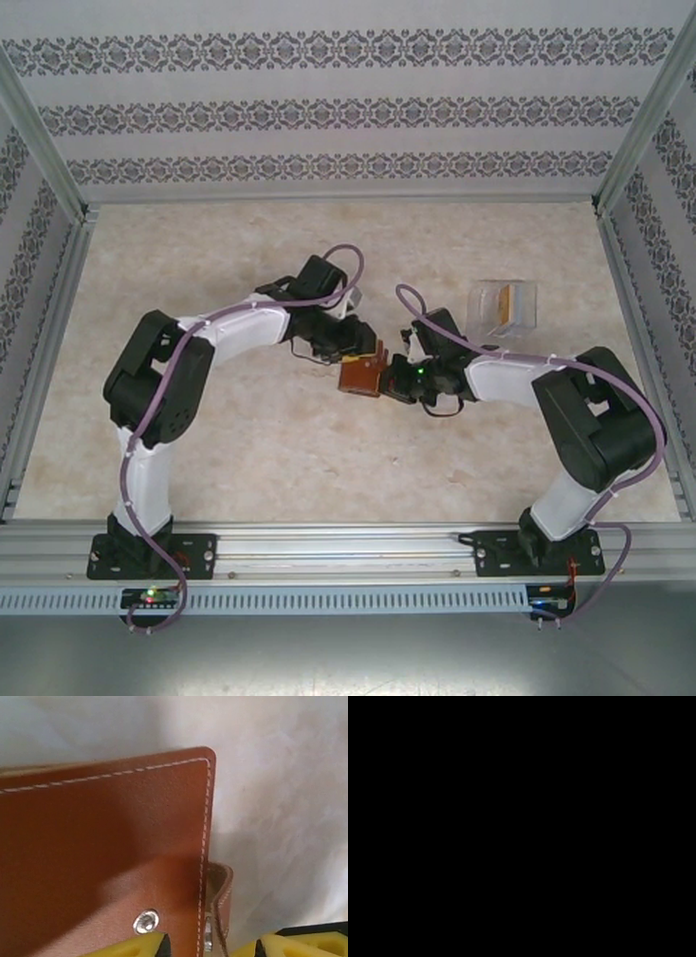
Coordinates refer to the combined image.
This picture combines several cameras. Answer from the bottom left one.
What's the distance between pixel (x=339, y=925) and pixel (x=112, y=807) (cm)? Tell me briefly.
It comes to 10.6 centimetres.
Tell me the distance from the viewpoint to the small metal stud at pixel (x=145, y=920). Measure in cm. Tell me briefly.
The depth is 12.9 centimetres.
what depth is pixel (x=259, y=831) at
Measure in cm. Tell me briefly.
About 16.4 centimetres.
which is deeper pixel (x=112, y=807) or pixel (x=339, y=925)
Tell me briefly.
The farther one is pixel (x=339, y=925).
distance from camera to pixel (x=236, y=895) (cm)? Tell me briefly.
Somewhere near 16.6 centimetres.
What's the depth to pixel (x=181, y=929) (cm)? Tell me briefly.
Maybe 14.0 centimetres.
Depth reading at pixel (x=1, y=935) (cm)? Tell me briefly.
10.3 centimetres, roughly.
